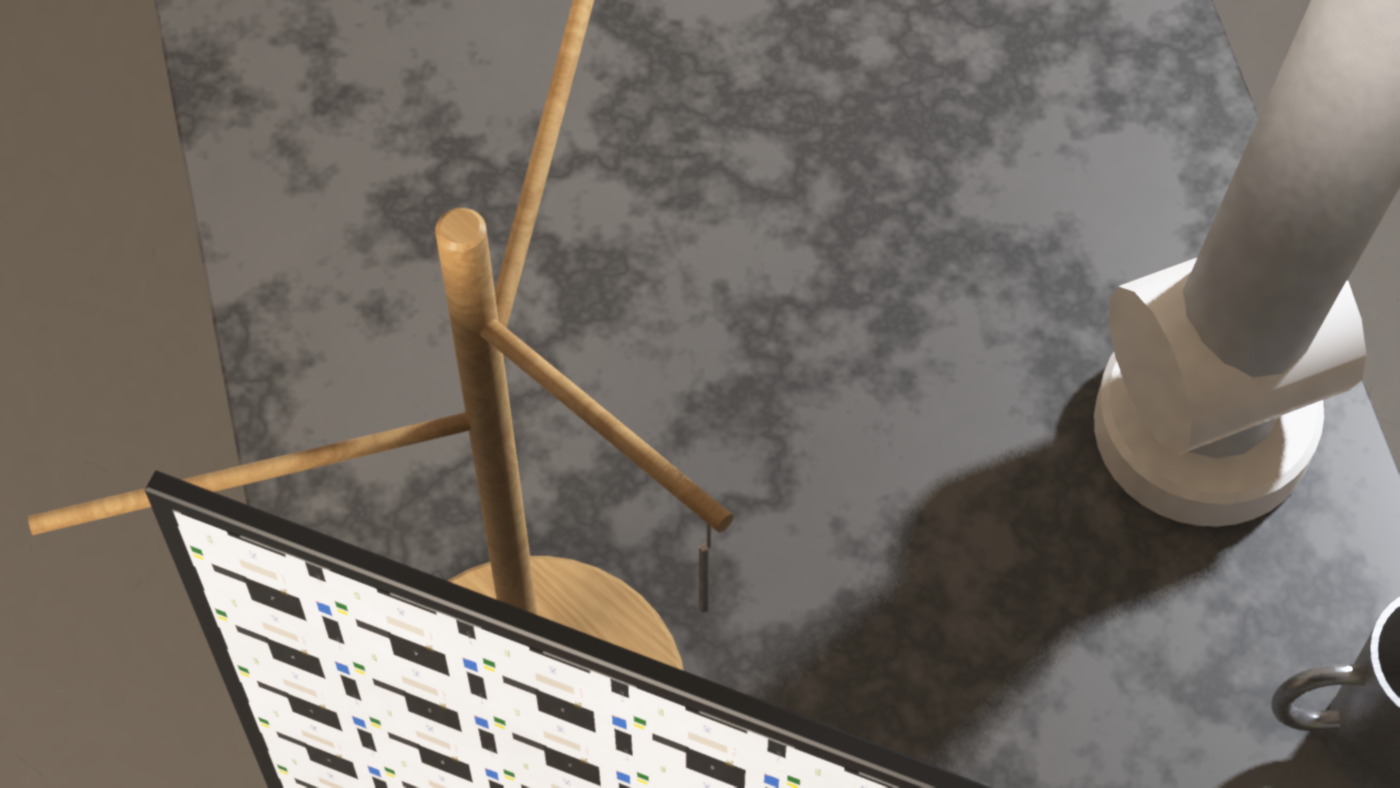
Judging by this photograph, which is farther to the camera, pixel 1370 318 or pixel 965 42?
pixel 1370 318

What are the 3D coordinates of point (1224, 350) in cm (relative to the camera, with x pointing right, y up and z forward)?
(24.5, 2.0, 129.9)

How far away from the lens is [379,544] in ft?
4.637

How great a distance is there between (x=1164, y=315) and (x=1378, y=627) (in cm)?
17.5

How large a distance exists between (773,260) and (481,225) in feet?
1.770

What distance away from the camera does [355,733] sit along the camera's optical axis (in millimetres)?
1050

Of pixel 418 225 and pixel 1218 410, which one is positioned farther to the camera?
pixel 418 225

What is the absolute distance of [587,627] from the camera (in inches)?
54.22

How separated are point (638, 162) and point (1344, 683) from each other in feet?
1.581

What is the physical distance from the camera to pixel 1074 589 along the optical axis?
1402 mm

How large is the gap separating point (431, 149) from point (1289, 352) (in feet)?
1.618

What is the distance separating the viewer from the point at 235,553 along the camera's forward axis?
3.039 feet

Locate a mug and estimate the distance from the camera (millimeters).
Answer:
(1356, 707), 1308 millimeters

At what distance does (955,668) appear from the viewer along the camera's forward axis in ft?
4.535

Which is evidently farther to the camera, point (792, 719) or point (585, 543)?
point (585, 543)

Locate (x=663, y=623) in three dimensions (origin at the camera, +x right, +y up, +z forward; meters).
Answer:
(-0.018, -0.114, 1.381)

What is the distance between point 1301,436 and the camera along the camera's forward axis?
140.2 centimetres

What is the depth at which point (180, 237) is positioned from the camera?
240.0cm
